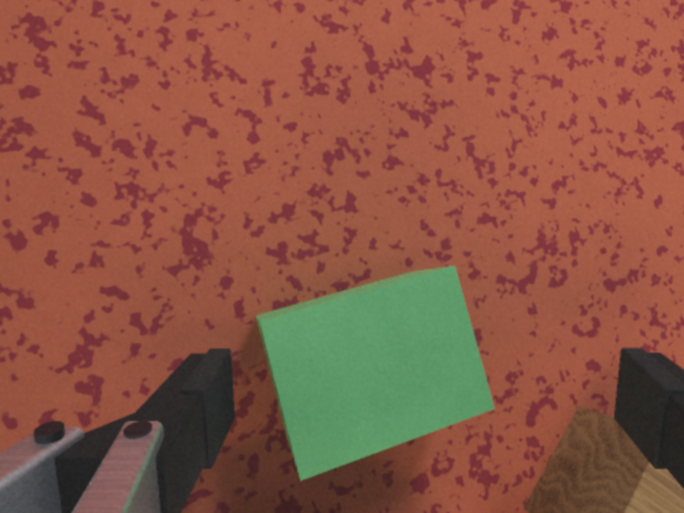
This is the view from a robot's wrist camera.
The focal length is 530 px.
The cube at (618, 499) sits 5.4 in from the camera.
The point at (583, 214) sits 7.0 in from the camera.
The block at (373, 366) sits 4.9 in from the camera.
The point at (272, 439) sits 6.1 in from the camera.
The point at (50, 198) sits 5.8 in from the camera.
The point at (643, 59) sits 7.3 in from the camera.
